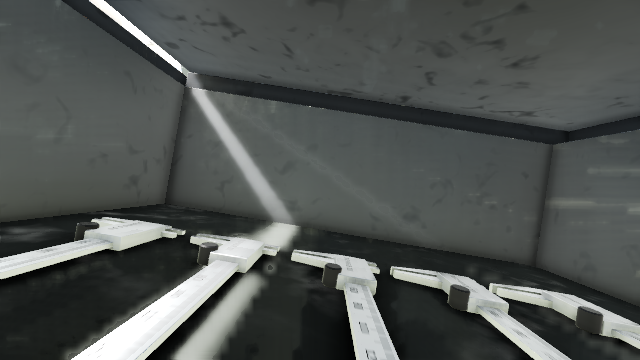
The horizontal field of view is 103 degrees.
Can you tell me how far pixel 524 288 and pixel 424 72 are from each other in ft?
0.747

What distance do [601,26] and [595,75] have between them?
0.082 meters

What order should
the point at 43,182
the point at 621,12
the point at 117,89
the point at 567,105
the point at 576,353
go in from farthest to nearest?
1. the point at 567,105
2. the point at 117,89
3. the point at 43,182
4. the point at 621,12
5. the point at 576,353

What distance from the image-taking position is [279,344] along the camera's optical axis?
0.103m

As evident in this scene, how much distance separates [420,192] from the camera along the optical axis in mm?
377

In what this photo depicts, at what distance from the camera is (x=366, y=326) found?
11.6 centimetres

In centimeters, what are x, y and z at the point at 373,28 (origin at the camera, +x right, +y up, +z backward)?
(4.6, 13.0, -22.0)

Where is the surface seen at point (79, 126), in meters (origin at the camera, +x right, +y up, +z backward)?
(-0.222, 0.049, -0.237)

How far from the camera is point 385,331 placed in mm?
114

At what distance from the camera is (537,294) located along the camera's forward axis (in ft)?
0.704

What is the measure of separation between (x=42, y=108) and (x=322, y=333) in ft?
0.890

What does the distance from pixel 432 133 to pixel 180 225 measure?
1.147 ft

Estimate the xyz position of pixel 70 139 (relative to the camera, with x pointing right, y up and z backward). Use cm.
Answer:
(-22.4, 3.6, -23.1)

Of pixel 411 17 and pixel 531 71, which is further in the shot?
pixel 531 71

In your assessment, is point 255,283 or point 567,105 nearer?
point 255,283

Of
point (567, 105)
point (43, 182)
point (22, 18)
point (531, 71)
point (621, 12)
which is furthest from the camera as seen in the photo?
point (567, 105)

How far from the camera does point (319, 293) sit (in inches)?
6.21

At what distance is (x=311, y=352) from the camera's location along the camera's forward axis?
102 mm

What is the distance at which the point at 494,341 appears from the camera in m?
0.134

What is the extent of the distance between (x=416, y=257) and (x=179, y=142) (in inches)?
14.40

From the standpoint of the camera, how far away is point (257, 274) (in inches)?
6.75

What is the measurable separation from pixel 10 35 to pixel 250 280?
238 millimetres
